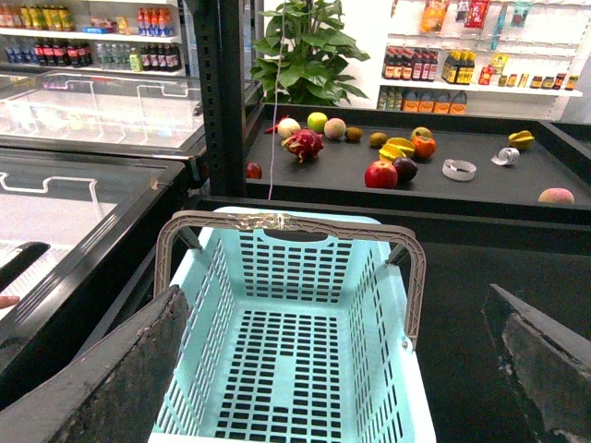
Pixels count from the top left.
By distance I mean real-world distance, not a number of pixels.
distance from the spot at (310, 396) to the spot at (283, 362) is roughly 2.9 in
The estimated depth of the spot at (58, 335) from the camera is 19.4 in.
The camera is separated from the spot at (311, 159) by 52.4 in.
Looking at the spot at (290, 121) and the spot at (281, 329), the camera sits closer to the spot at (281, 329).
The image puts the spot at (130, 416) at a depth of 2.9 in.
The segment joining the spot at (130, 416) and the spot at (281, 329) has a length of 23.9 in.
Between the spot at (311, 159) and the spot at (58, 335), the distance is 38.8 in.
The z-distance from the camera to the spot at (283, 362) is 23.7 in.
